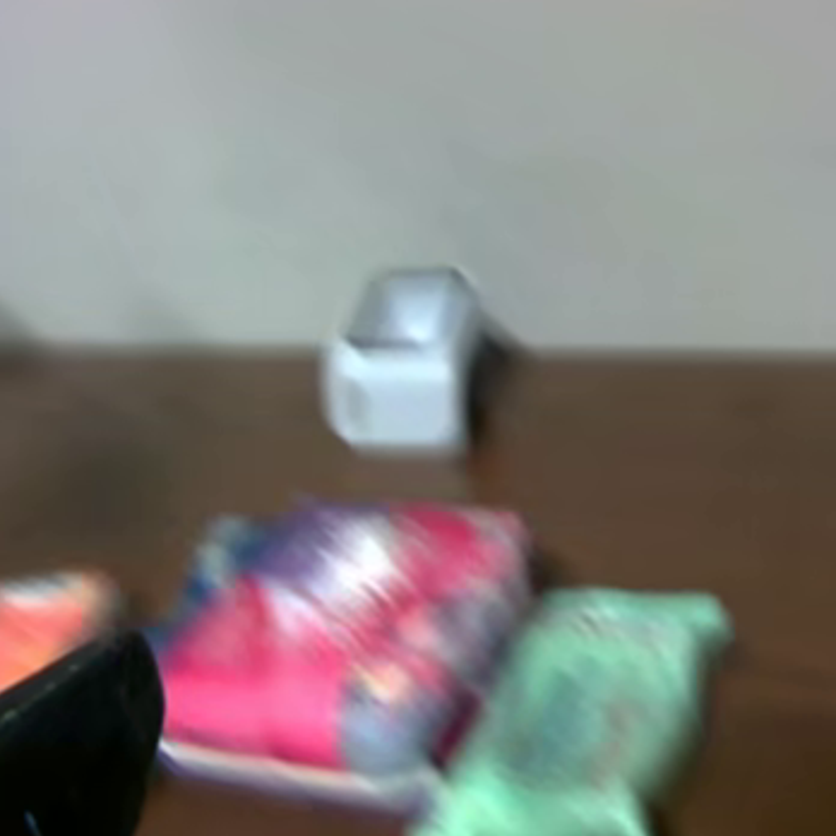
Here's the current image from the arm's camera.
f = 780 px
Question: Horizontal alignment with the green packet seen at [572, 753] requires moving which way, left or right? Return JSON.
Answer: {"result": "right"}

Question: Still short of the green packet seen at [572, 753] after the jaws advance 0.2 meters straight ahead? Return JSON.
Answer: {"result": false}

